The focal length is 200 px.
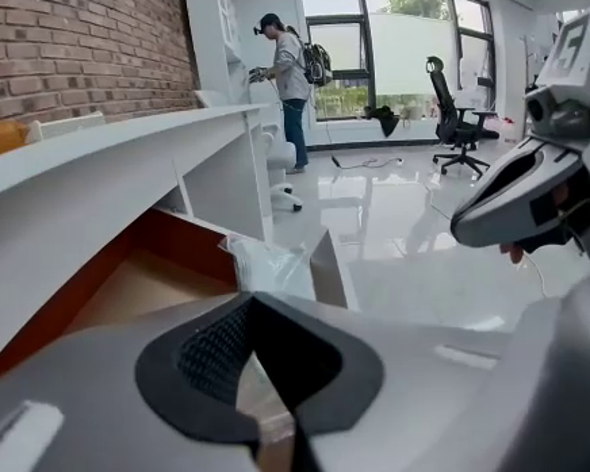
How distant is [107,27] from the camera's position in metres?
0.34

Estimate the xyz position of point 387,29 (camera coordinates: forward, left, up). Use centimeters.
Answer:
(207.7, -158.9, 295.0)

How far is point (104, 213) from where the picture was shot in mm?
116

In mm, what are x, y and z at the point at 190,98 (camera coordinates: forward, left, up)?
(1170, 761, 1024)

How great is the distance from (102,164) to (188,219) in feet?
0.52

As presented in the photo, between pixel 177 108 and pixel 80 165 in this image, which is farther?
pixel 177 108

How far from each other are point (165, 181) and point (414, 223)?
1.49 m

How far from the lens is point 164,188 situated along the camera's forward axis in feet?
0.67

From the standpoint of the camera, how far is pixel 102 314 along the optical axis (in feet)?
0.62

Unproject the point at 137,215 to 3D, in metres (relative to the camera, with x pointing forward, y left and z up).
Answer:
(0.159, 0.149, 0.014)

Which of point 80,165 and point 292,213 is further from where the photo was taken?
point 292,213

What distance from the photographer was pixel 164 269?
0.943 ft

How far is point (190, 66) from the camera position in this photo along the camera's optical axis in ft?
3.62

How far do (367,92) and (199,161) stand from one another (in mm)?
3345

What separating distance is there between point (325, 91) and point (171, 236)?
3186mm

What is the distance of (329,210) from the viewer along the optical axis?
1503 millimetres

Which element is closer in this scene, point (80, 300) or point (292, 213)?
point (80, 300)

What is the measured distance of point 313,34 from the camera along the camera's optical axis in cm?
207.9

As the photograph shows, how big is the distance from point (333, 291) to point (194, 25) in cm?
189.5

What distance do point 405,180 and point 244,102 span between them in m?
1.82

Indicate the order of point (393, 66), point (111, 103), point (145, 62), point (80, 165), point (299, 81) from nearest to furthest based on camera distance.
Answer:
point (80, 165)
point (111, 103)
point (145, 62)
point (299, 81)
point (393, 66)

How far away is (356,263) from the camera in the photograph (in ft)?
3.56

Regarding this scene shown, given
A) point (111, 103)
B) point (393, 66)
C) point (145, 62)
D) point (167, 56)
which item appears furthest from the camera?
point (393, 66)
